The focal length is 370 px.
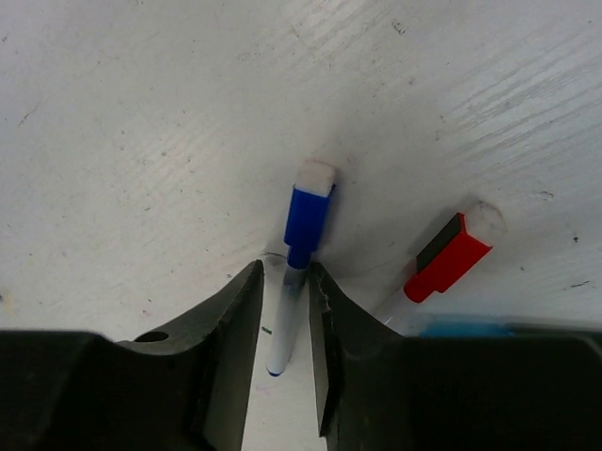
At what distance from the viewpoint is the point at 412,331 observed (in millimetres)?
152

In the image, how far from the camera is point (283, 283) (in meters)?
0.154

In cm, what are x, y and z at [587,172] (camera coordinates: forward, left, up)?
(10.6, -8.3, 1.7)

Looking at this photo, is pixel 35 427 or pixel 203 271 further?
pixel 203 271

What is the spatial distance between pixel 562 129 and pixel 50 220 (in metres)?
0.212

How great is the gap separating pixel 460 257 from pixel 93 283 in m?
0.179

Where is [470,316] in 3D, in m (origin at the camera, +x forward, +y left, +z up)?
(0.141, -0.065, -0.033)

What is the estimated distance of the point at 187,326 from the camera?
0.083 meters

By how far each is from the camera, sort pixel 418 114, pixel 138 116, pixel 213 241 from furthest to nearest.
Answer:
pixel 213 241 > pixel 138 116 > pixel 418 114

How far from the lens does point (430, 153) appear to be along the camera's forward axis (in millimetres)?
115

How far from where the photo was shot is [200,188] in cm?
14.5

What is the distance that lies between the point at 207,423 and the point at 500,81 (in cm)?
11.1

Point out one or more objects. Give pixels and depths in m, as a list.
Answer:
- blue cap (307, 218): 0.129 m
- thin pen (284, 329): 0.169 m
- desk (140, 140): 0.142 m

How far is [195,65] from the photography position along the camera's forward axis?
121 millimetres

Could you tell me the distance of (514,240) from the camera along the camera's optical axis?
122mm

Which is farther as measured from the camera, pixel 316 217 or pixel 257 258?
pixel 257 258

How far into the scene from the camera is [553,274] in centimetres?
12.4

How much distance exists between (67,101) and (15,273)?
0.124 meters
